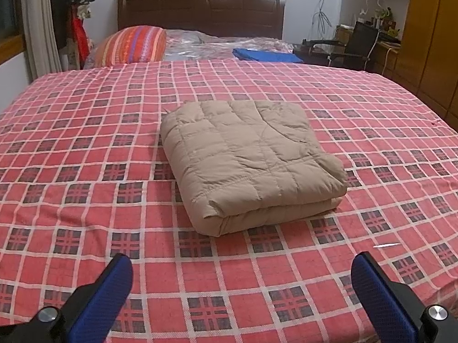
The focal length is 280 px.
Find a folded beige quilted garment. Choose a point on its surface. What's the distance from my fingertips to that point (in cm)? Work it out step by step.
Where the fingertips would meet: at (242, 245), depth ~ 13.1 cm
Folded beige quilted garment: at (249, 162), depth ~ 25.4 cm
Ahead = object depth - fingertip depth = 25.4 - 13.1 = 12.3 cm
Right of the fingertips ~ 0.6 cm
Down from the fingertips ~ -4.5 cm
Distance = sqrt(ahead**2 + right**2 + down**2) = sqrt(12.3**2 + 0.6**2 + (-4.5)**2) = 13.1 cm
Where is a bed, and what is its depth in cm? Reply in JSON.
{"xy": [13, 212], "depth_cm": 24.1}
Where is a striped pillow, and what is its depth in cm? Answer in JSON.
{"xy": [132, 45], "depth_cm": 126.1}
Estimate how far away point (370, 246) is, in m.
0.236
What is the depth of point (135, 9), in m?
2.521
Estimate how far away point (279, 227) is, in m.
0.252
